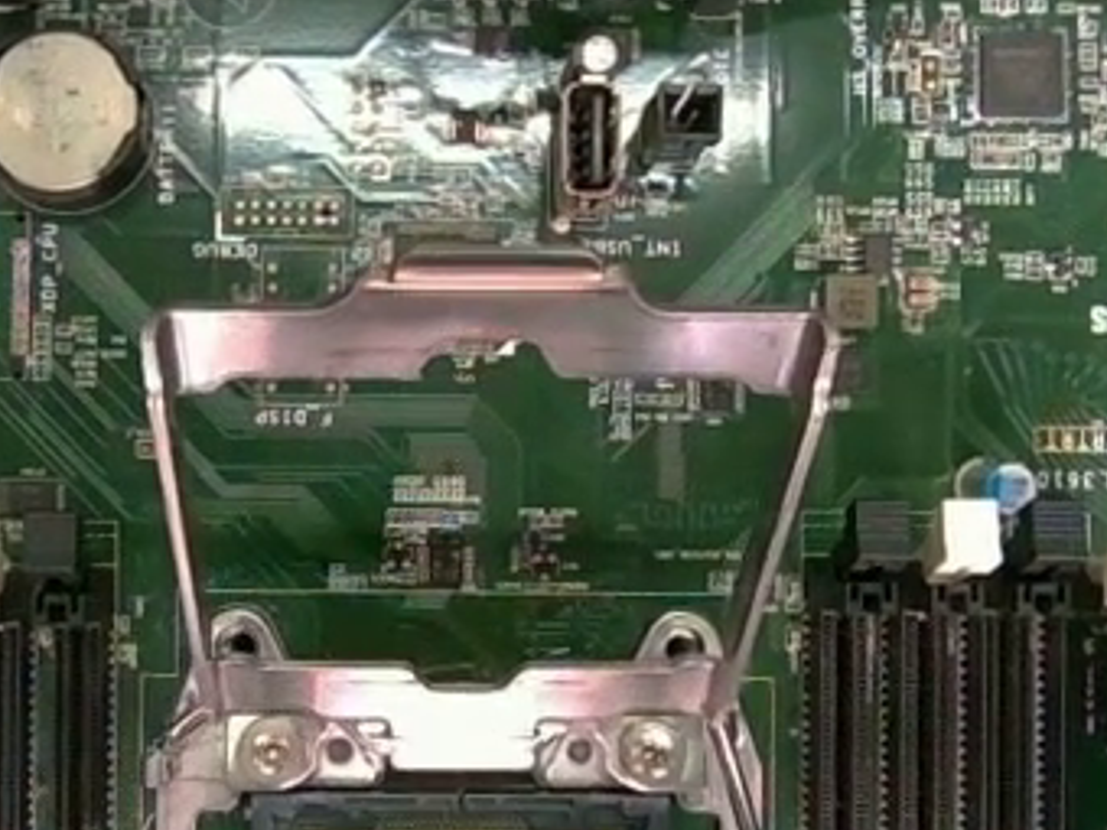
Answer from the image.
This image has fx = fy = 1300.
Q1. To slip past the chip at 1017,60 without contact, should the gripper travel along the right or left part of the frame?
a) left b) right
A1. a

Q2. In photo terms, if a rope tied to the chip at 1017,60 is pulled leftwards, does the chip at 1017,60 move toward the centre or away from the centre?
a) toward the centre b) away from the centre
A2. a

